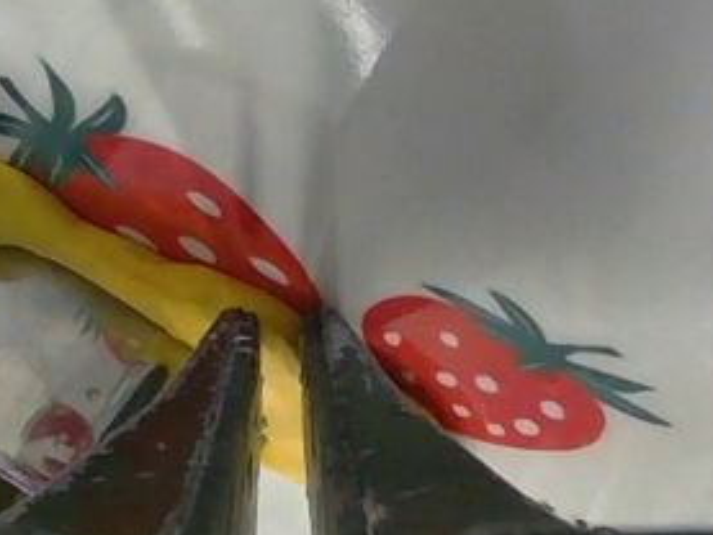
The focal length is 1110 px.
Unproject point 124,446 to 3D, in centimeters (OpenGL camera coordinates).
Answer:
(-2.0, -1.5, -9.6)

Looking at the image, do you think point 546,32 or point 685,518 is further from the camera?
point 685,518

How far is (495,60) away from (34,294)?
9.4cm

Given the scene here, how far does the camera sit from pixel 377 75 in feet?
0.334

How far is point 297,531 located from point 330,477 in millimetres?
157

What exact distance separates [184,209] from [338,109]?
4.0cm

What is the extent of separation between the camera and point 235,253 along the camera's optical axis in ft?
0.478

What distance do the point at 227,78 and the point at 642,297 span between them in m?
0.047

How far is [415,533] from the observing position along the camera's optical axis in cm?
7.7

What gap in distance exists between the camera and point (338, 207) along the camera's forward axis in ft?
0.406

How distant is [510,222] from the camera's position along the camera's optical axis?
111 millimetres

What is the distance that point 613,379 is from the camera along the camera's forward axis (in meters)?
0.127

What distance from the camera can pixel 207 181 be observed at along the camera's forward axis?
0.134 m

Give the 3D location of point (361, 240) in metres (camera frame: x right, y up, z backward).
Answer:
(0.000, 0.003, -0.127)

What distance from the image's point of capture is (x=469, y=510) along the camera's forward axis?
3.25 inches

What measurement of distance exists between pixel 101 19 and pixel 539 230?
0.051m

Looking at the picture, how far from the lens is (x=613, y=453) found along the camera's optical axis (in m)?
0.141

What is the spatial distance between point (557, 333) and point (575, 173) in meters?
0.028

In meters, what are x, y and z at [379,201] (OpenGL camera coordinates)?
(0.002, 0.007, -0.119)
